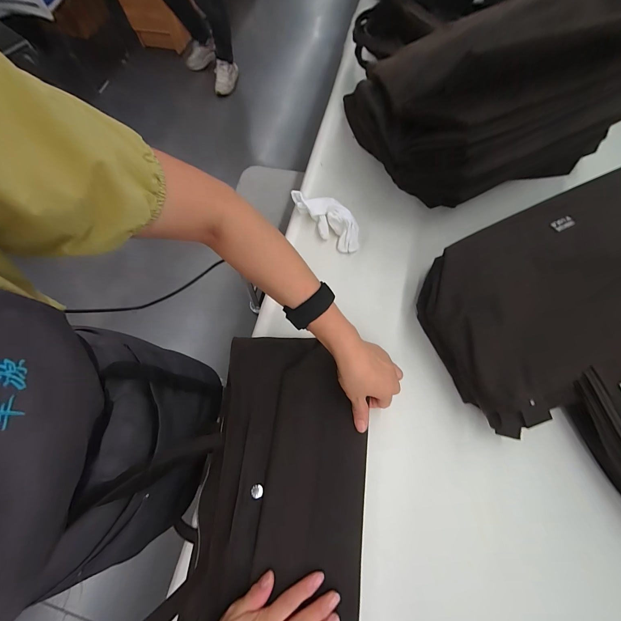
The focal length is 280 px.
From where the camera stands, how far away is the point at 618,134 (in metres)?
0.488

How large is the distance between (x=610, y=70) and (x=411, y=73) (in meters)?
0.267

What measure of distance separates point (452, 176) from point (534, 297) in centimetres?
19.9

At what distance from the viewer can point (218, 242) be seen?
272 mm

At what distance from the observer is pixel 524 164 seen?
0.408m

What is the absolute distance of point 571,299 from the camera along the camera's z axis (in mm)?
367

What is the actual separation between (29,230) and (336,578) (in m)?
0.461

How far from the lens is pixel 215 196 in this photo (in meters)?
0.251

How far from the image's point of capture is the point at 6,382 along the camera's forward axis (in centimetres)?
15.3

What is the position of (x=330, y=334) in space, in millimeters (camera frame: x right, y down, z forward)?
(23, 27, 315)

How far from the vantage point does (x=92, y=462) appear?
29.7 centimetres

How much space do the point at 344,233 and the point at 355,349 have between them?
0.840 ft

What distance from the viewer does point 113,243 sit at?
0.612ft

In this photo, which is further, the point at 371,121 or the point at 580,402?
the point at 371,121

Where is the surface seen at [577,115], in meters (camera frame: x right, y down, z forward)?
(0.371, -0.271, 0.389)

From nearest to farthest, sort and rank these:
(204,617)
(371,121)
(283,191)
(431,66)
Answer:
(204,617) → (431,66) → (371,121) → (283,191)

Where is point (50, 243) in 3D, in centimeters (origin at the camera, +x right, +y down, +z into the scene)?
(-15.8, -4.1, 17.1)

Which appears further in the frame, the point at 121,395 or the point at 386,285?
the point at 386,285

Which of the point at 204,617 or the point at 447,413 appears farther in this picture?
the point at 447,413

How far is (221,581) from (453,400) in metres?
0.397

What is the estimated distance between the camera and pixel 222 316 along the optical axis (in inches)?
62.62

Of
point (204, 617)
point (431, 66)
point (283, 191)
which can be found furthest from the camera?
point (283, 191)

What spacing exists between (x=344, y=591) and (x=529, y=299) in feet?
1.427
